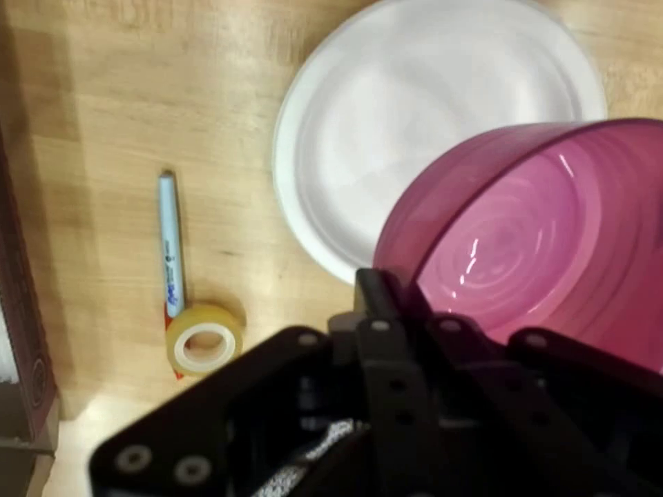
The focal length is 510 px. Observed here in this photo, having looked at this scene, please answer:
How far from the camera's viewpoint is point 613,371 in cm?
11.2

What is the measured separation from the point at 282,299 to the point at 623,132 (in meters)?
0.20

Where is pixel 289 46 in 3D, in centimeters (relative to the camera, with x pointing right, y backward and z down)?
(-2.0, -23.7, -9.5)

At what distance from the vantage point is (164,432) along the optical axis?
0.09 metres

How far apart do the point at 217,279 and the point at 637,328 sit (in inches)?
8.20

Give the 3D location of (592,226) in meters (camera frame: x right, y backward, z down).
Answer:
(0.103, -0.209, -0.009)

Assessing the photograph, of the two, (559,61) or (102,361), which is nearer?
(559,61)

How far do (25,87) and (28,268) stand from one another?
108mm

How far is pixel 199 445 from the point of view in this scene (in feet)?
0.28

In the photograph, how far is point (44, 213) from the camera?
27.8cm

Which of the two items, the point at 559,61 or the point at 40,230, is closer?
the point at 559,61

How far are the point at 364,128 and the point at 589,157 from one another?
0.10 metres

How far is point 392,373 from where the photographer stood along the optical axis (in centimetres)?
10.1

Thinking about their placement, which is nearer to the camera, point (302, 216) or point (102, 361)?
point (302, 216)

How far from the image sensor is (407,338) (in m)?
0.12

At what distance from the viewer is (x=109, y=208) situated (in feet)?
0.91

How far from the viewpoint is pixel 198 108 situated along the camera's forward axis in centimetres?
25.0
